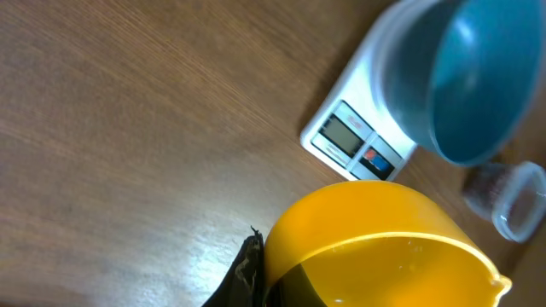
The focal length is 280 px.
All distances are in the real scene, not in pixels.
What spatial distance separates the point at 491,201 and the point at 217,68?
1.566 ft

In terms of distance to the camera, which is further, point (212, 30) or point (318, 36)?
point (318, 36)

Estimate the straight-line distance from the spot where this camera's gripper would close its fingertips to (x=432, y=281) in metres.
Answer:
0.059

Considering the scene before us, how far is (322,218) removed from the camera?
3.11 inches

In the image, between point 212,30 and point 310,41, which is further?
point 310,41

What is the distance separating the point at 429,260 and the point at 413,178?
358 millimetres

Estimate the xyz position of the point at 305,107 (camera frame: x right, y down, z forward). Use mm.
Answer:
(34, -48, 289)

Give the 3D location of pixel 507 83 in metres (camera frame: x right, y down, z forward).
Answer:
(0.254, -0.077, 0.298)

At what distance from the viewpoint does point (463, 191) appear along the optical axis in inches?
19.49

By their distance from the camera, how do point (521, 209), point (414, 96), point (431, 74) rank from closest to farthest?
point (431, 74)
point (414, 96)
point (521, 209)

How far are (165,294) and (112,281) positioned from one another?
0.178ft

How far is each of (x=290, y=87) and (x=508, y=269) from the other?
872 mm

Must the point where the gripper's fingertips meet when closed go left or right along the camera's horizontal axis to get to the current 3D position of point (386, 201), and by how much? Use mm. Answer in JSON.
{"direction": "right", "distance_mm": 33}

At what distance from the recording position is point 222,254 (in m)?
0.294

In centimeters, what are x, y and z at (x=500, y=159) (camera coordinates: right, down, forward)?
(44.4, 1.0, 53.6)

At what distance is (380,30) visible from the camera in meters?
0.279

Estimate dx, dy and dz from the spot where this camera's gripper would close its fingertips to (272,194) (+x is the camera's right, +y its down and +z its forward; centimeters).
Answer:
(0.0, 1.0, 20.7)

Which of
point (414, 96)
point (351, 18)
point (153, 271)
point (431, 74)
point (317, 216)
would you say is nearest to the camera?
point (317, 216)

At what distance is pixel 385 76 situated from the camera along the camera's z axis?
275mm

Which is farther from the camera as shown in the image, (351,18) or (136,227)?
(351,18)

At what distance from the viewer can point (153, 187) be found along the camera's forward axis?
0.787ft

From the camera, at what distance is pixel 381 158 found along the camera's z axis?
0.338 metres

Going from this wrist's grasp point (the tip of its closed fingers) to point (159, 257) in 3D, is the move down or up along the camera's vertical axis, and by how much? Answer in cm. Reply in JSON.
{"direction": "down", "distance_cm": 6.5}

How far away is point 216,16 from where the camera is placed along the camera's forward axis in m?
0.223

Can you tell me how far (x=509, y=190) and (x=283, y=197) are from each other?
14.77 inches

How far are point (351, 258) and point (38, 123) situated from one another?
21.9cm

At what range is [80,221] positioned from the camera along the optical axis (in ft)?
0.724
